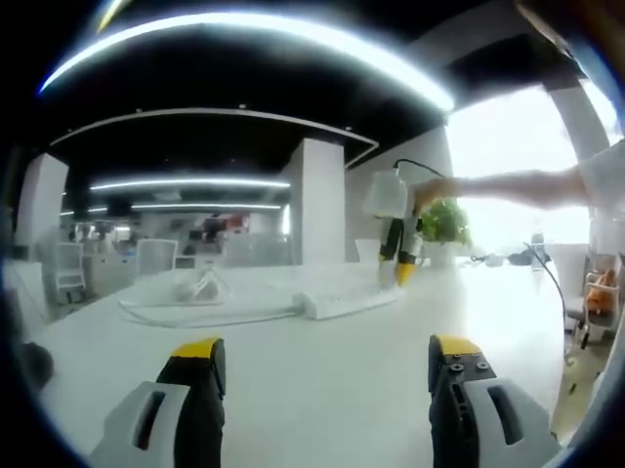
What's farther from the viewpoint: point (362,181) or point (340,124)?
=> I think point (362,181).
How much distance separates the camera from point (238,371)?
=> That's 143mm.
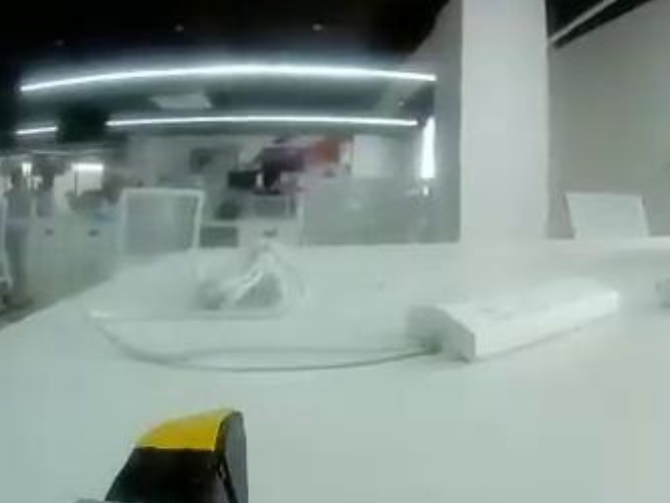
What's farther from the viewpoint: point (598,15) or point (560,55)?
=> I think point (560,55).
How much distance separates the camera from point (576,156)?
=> That's 3385mm.
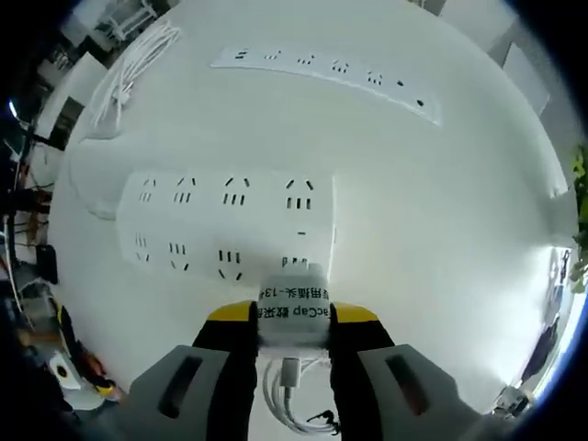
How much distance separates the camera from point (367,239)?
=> That's 188mm.
